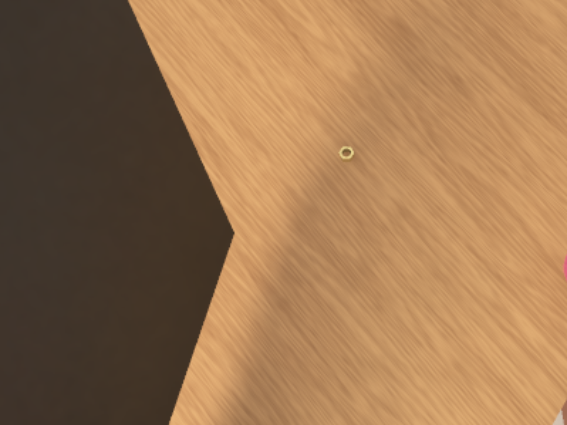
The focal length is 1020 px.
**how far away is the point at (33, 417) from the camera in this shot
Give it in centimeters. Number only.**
41.1

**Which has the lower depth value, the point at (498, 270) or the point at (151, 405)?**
point at (151, 405)

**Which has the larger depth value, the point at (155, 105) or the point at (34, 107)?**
point at (155, 105)

